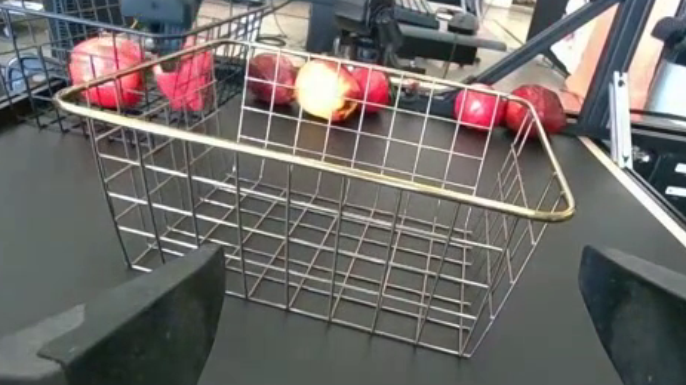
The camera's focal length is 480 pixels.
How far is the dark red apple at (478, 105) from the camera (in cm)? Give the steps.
Actual size: about 5.5 cm
Edge pixels: (474, 128), (482, 92)
Size in pixels = sqrt((482 - 474)^2 + (128 - 92)^2) = 37 px
Depth = focal length * actual size / size in pixels = 480 * 5.5 / 37 = 71.4 cm
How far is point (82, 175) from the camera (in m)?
0.43
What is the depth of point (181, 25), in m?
0.47
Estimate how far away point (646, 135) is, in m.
0.72
